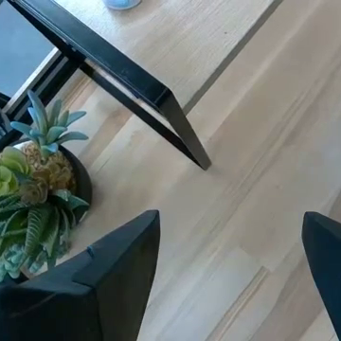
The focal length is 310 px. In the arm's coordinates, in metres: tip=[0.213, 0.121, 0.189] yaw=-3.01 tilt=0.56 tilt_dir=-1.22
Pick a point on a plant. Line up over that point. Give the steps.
Plant: pixel (24, 193)
Going straight down, the gripper lands at: (249, 231)
Error right in the picture ≈ -0.173 m
Error up in the picture ≈ 0.030 m
Picture right, in the arm's axes = (cos(yaw), sin(yaw)) = (cos(-3.01), sin(-3.01)) = (-0.991, -0.131)
Picture up, in the arm's axes = (-sin(yaw), cos(yaw)) = (0.131, -0.991)
Move = error right × picture right + error up × picture up = -0.173 × (-0.991, -0.131) + 0.030 × (0.131, -0.991) = (0.175, -0.007) m
New position = tip + move = (0.213, 0.121) + (0.175, -0.007) = (0.388, 0.114) m
Length of the move = √(0.175² + (-0.007)²) = 0.175 m
Lined up to begin with (within 0.02 m)? 0.175 ≥ 0.02, so no
